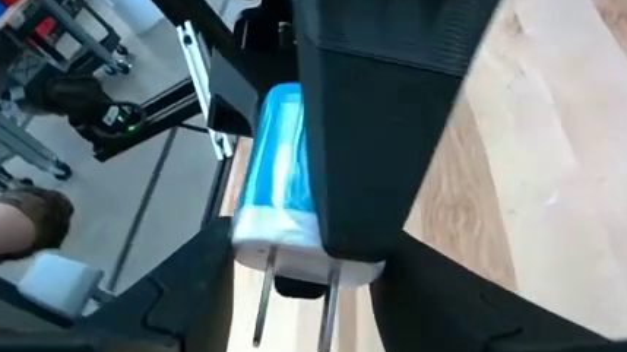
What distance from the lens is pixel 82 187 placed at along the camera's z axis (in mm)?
2869

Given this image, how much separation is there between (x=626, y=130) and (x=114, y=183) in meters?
2.717

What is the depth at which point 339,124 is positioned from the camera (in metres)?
0.078

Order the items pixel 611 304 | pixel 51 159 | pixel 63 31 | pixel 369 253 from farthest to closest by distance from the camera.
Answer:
1. pixel 63 31
2. pixel 51 159
3. pixel 611 304
4. pixel 369 253

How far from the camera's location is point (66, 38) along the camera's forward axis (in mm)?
3578

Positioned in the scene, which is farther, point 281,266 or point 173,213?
point 173,213

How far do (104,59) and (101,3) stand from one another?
537 millimetres

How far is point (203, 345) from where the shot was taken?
7.2 cm

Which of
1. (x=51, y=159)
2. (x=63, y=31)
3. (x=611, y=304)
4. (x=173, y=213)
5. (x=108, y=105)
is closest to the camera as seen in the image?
(x=611, y=304)

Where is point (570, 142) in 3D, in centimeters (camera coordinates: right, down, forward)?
(14.5, -2.0, 28.9)

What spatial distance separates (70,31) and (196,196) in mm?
2298

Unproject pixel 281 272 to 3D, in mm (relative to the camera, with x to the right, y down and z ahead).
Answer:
(-7, 19, 93)

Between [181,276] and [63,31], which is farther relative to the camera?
[63,31]

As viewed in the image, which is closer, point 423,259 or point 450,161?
point 423,259

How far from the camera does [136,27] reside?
152.44 inches

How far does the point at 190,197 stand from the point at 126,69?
6.698 feet

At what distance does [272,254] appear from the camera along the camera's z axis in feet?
0.286

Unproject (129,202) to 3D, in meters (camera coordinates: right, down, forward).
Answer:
(-0.964, 0.138, 2.397)

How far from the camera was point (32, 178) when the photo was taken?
3.141m

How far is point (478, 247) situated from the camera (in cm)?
27.9

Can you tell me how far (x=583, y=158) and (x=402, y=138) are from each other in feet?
0.781

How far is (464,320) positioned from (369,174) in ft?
0.086

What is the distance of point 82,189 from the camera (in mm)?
2869
